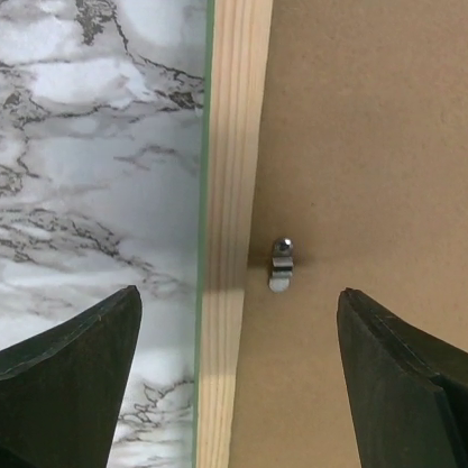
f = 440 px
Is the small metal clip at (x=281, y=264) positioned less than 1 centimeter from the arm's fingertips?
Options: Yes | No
No
